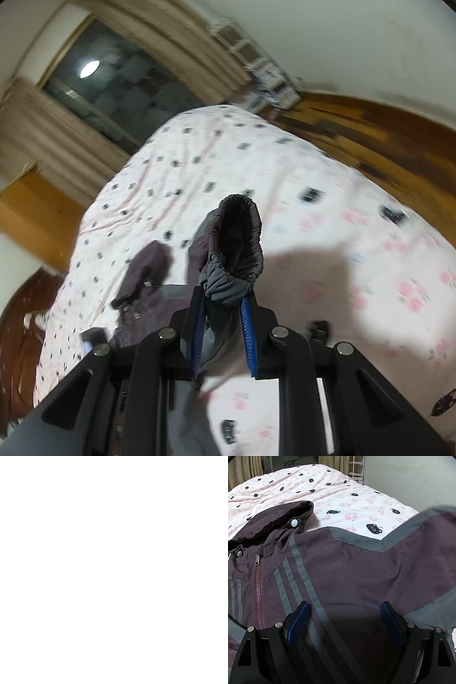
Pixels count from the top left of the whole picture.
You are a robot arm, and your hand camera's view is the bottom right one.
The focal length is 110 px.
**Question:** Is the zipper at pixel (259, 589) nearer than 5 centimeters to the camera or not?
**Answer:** No

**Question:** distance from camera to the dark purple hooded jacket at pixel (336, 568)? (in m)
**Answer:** 0.126 meters

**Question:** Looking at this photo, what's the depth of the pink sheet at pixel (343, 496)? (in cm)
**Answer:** 30.4 centimeters

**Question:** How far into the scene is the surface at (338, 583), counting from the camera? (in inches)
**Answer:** 4.5 inches

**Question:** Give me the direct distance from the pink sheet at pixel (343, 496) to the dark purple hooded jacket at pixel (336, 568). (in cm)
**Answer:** 30.5 centimeters

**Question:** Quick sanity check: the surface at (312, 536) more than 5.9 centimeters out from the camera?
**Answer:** Yes

